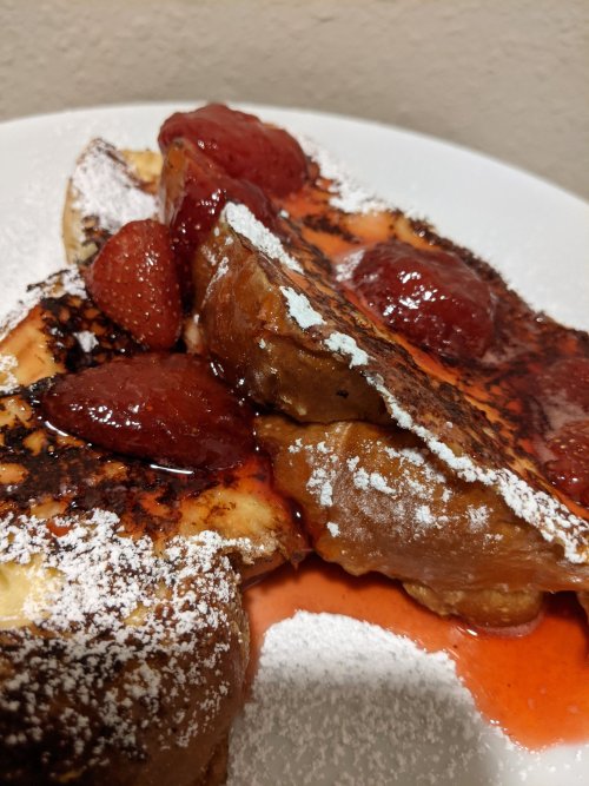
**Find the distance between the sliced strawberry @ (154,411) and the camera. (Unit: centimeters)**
16.4 cm, roughly.

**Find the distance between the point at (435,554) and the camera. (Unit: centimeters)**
16.8 cm, roughly.

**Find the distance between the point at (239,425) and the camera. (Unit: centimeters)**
17.2 cm, roughly.

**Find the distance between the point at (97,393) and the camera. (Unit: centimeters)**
16.5 cm, roughly.

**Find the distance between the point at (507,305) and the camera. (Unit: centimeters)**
20.6 cm, roughly.

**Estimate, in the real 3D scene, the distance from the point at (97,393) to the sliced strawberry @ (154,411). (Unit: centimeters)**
Somewhere around 1.0 cm.

